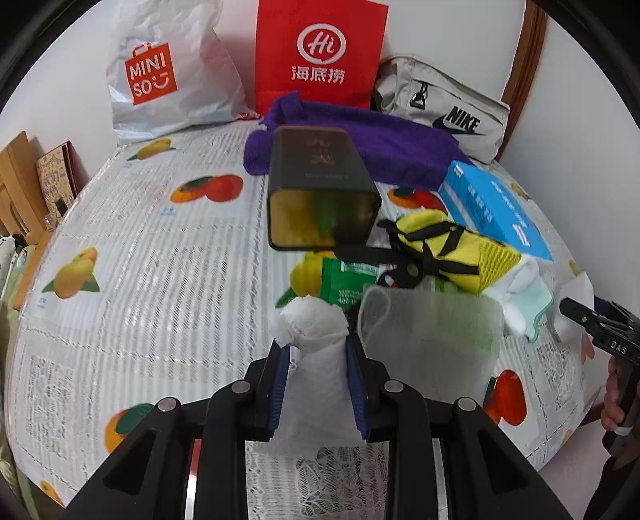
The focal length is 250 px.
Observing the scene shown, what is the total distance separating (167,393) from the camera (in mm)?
121

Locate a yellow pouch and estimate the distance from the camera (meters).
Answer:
[448,248], 0.161 meters

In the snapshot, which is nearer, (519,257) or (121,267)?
(519,257)

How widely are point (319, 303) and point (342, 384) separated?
0.137 ft

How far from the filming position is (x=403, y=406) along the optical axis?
0.07m

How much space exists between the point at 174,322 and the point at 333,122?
0.41 meters

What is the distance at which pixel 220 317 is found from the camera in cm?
15.7

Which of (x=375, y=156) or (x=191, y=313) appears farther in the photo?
(x=375, y=156)

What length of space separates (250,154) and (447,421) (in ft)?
0.92

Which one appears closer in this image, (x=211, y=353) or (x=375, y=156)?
(x=211, y=353)

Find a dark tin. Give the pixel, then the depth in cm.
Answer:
(320, 192), 15.5 cm

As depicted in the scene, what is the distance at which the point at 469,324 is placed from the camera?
14.1cm

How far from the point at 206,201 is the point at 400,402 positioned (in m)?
0.24

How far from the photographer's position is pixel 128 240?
18.4cm

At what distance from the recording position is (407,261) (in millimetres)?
188

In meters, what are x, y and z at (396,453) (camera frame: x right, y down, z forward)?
(0.020, 0.045, 0.049)

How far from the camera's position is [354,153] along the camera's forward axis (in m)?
0.19

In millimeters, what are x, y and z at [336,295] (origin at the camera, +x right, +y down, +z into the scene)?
(14, 13, 174)

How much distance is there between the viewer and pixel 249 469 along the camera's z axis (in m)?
0.10
